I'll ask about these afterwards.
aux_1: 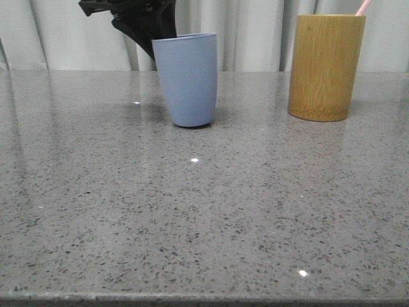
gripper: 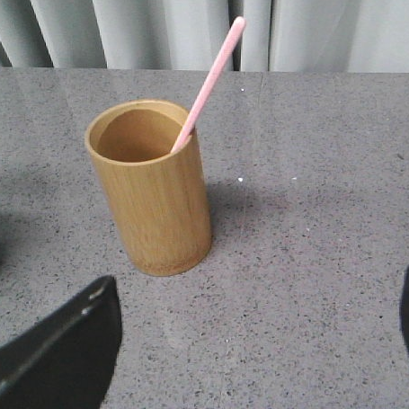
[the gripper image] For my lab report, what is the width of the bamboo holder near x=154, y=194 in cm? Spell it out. Seven centimetres
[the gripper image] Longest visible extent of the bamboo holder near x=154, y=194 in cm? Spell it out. Fifteen centimetres
